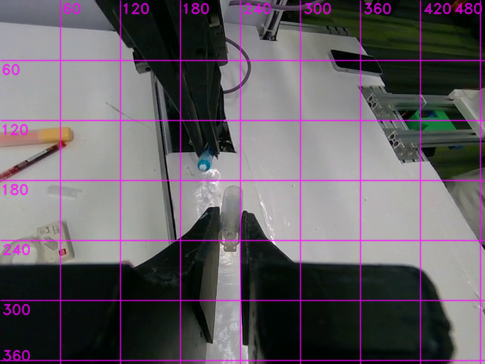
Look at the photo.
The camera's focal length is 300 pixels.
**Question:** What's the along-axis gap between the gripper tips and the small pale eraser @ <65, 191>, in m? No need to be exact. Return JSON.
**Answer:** {"value_m": 0.19}

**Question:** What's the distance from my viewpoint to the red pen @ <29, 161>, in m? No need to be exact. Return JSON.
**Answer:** {"value_m": 0.45}

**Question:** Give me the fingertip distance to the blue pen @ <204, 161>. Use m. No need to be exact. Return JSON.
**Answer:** {"value_m": 0.08}

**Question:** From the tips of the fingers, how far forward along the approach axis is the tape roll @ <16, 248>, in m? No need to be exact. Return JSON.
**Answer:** {"value_m": 0.09}

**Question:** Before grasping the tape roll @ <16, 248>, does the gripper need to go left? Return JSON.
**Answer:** {"value": true}

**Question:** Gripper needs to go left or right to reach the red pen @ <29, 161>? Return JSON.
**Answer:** {"value": "left"}

